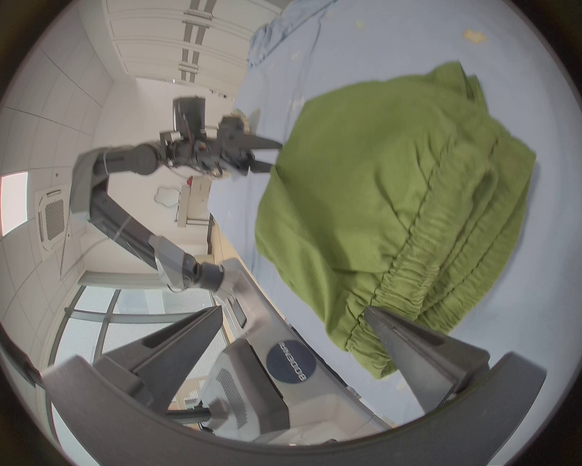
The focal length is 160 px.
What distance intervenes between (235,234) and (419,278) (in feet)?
1.555

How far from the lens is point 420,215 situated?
10.9 cm

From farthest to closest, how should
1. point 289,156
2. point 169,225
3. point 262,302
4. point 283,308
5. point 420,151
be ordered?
point 169,225, point 262,302, point 283,308, point 289,156, point 420,151

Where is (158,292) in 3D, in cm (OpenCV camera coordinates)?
(-265.4, 119.4, 243.4)

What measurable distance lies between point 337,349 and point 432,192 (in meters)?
0.203

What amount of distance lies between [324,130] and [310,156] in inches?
1.55

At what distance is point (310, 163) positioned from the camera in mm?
190

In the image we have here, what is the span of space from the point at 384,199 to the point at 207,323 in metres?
0.163

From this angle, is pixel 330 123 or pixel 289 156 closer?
pixel 330 123

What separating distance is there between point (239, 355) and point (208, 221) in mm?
3423

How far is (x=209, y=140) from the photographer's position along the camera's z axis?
0.659 ft

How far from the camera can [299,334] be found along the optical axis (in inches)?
8.96

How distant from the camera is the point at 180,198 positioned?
2.535m

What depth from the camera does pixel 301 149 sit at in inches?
7.84

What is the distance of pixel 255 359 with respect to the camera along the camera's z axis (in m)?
0.209

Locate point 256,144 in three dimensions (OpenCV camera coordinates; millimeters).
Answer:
(-44, -116, 188)

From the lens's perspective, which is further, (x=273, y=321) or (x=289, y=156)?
(x=273, y=321)

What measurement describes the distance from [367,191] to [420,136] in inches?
2.94

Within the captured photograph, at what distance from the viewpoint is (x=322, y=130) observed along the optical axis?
0.582 ft

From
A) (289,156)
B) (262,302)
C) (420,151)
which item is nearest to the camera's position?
(420,151)

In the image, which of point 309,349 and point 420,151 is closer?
point 420,151

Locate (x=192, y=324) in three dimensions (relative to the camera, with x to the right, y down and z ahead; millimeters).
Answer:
(-47, 44, 60)

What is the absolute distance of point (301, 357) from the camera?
206 mm
